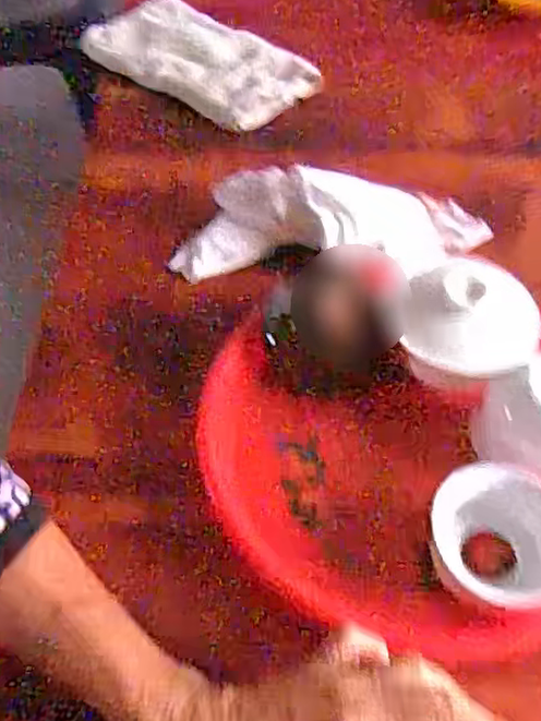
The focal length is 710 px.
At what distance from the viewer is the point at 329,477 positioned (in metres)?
0.458

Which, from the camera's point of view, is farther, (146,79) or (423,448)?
(146,79)

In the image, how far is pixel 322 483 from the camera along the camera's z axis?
457mm

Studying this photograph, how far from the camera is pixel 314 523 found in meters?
0.449

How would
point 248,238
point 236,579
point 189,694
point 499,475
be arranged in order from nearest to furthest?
point 189,694 → point 499,475 → point 236,579 → point 248,238

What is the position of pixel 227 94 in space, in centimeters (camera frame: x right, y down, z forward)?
(-4.0, -24.9, 65.7)

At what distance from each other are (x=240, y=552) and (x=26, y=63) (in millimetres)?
1006

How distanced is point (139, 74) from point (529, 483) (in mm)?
537

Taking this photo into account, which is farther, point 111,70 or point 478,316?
point 111,70

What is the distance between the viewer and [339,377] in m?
0.481

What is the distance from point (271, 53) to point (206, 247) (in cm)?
26.9

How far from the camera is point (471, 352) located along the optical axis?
16.43 inches

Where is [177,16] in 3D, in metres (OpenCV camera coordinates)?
(-0.102, -0.374, 0.760)

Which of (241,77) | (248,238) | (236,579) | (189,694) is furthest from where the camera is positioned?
(241,77)

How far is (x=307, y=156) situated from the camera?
575mm

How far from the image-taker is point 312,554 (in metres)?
0.439

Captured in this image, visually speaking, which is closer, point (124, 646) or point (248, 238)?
point (124, 646)

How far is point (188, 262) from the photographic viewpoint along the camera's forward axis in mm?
533

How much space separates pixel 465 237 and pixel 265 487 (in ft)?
0.811

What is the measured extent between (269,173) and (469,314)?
207 millimetres

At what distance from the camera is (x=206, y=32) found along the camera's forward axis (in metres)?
0.740

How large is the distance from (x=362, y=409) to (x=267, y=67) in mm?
392

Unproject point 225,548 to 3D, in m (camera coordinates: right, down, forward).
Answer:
(-0.029, 0.118, 0.450)
